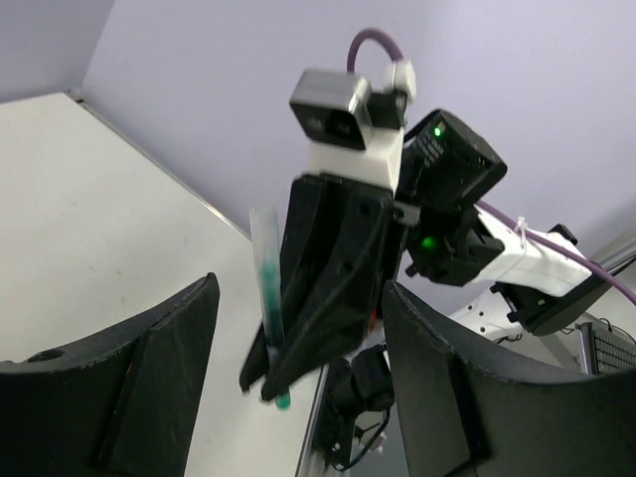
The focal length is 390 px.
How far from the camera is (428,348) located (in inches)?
3.53

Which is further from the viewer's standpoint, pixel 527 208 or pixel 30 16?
pixel 527 208

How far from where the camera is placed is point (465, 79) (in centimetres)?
67.0

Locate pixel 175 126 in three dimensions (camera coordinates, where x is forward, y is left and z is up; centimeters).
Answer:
(80.0, 29.2, 23.7)

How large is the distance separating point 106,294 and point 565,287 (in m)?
0.59

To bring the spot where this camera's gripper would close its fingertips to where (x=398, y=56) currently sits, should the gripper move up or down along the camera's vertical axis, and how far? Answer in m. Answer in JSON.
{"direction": "up", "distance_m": 0.130}

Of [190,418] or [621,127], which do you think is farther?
[621,127]

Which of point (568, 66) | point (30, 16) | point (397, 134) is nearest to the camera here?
point (397, 134)

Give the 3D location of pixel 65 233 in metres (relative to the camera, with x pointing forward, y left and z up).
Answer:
(0.553, 0.361, 0.012)

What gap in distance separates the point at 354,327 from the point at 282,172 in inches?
24.05

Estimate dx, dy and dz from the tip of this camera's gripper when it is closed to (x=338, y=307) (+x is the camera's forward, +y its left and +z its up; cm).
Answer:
(6.7, -1.8, -1.9)

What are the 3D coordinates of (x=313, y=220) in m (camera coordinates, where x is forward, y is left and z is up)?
(0.226, 0.002, 0.012)

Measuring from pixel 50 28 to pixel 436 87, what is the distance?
0.65m

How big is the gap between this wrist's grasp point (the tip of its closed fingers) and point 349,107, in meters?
0.10

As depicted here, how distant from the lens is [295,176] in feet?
2.65

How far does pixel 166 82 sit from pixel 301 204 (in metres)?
0.67

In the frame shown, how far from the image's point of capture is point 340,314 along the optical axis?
0.22 meters

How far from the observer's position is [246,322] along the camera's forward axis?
675mm

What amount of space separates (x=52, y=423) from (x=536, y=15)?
780 mm

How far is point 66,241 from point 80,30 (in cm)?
40.5

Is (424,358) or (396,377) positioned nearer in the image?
(424,358)

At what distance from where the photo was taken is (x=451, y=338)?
9.0cm

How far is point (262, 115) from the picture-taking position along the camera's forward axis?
29.91 inches

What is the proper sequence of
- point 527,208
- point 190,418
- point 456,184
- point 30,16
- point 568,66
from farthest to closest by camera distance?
1. point 527,208
2. point 568,66
3. point 30,16
4. point 456,184
5. point 190,418

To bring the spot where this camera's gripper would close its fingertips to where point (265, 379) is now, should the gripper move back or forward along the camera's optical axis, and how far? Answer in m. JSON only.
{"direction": "forward", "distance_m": 0.049}

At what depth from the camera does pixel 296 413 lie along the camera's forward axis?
2.027 ft

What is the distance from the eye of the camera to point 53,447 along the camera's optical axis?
6.1 cm
